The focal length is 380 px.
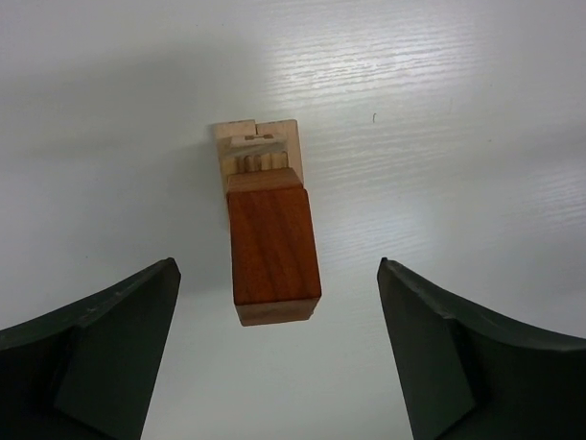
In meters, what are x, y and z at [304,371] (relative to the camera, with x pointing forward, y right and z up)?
(0.299, 0.009, -0.121)

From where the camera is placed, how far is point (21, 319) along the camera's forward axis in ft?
0.854

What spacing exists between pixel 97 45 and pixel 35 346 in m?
0.197

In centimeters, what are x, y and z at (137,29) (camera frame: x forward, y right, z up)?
(21.0, -8.7, 10.7)

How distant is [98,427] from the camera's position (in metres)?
0.089

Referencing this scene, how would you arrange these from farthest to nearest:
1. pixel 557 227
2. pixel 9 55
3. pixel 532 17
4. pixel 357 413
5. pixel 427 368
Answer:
pixel 357 413 → pixel 557 227 → pixel 532 17 → pixel 9 55 → pixel 427 368

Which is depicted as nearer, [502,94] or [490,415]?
[490,415]

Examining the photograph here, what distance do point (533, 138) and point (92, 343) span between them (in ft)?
0.927

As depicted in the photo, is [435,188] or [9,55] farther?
[435,188]

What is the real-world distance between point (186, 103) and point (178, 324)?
0.155m

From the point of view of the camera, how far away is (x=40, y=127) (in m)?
0.221

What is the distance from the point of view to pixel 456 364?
80 mm

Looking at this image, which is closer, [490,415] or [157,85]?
[490,415]

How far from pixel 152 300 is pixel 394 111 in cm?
18.6

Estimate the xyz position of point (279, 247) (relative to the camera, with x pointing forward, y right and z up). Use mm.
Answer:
(151, -5, -11)

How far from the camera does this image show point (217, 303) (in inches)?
10.67

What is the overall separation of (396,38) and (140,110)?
16.0 centimetres

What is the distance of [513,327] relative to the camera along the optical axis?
0.078m

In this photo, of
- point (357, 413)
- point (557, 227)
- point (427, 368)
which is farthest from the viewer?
point (357, 413)

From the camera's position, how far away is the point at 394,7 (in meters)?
0.219

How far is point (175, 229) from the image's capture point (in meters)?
0.250

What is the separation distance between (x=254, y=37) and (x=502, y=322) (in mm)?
198

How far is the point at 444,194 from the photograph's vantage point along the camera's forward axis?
261mm
